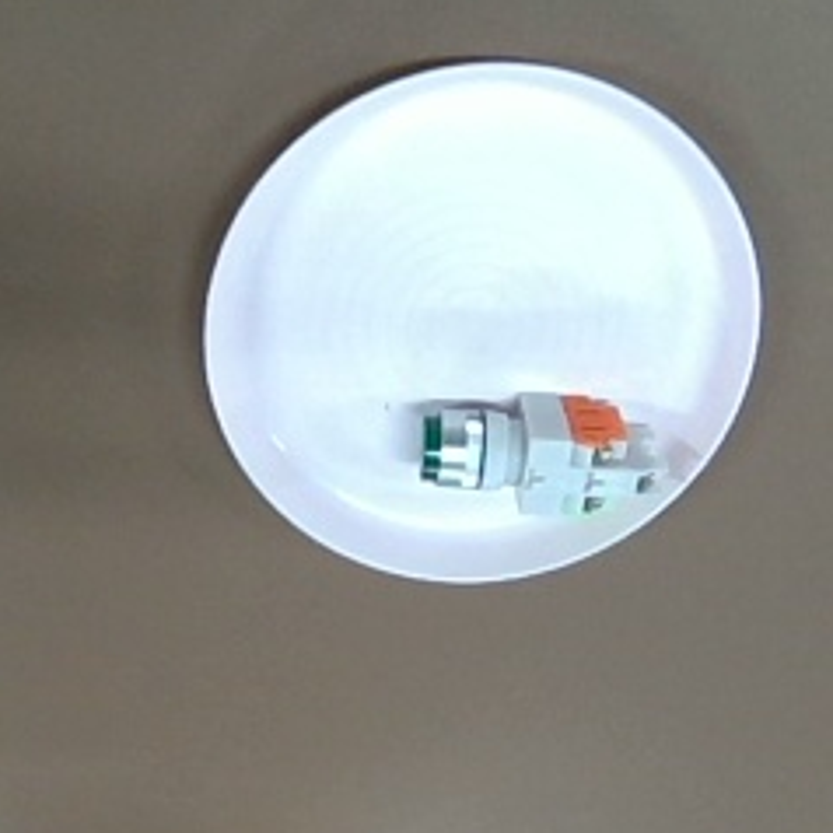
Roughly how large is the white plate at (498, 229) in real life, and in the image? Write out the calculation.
Actual size ≈ 18.6 cm
Edge pixels: (208, 322), (757, 322)
Apparent size = 757 - 208 = 549 px
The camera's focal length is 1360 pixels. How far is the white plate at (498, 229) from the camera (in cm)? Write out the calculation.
Distance = focal length * actual size / apparent size = 1360 * 18.6 / 549 = 46.1 cm
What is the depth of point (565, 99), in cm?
42.4
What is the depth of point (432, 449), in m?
0.472
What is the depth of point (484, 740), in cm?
57.1
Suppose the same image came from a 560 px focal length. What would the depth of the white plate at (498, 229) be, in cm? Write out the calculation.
Distance = focal length * actual size / apparent size = 560 * 18.6 / 549 = 19.0 cm
